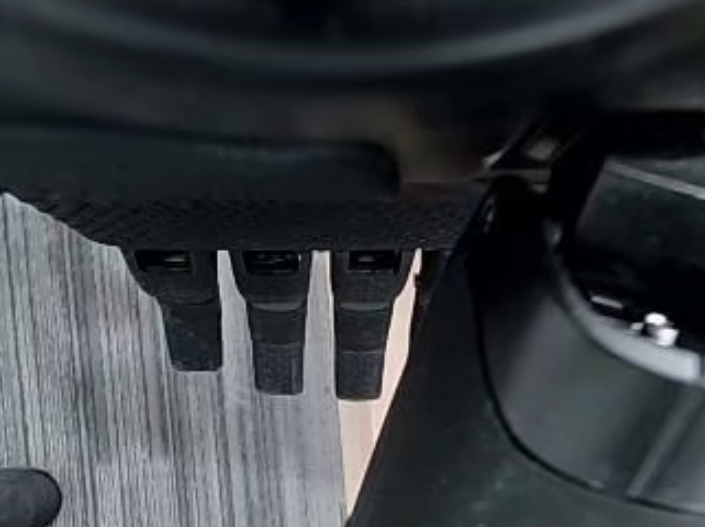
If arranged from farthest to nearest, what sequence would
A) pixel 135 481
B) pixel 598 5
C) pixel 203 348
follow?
pixel 135 481, pixel 203 348, pixel 598 5

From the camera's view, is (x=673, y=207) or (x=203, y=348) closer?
(x=673, y=207)

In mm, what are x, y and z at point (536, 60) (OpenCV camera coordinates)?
(13, -15, 52)

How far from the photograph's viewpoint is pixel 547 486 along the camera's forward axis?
60 millimetres

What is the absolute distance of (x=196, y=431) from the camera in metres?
0.656

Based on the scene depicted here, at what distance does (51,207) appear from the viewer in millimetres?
87

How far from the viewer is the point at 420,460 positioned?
0.067 meters

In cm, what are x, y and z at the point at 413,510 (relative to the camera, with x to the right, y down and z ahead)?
(0.7, 2.6, 6.8)

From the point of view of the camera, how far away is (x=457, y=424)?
2.50 inches

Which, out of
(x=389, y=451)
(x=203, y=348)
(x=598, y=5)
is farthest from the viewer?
(x=203, y=348)

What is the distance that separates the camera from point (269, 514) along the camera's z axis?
0.682 meters

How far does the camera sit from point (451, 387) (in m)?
0.064

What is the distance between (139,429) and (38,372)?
106 millimetres

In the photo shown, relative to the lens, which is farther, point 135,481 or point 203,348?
point 135,481

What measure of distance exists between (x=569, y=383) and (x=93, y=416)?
0.623m

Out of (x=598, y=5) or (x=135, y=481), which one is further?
(x=135, y=481)

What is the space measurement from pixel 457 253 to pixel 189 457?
636 millimetres

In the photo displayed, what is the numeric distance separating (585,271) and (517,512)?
2.4 cm

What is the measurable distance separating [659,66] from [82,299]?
0.632 meters

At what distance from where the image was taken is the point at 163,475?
0.630 metres

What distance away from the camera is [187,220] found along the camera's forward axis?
94 millimetres

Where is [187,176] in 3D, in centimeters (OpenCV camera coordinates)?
(-1.6, -0.8, 6.7)

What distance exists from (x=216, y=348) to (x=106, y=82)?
0.120 m
